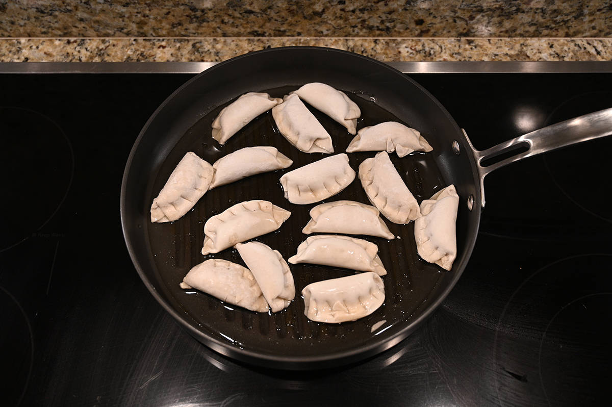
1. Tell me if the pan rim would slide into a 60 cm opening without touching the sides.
yep
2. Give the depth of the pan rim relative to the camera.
about 44 cm
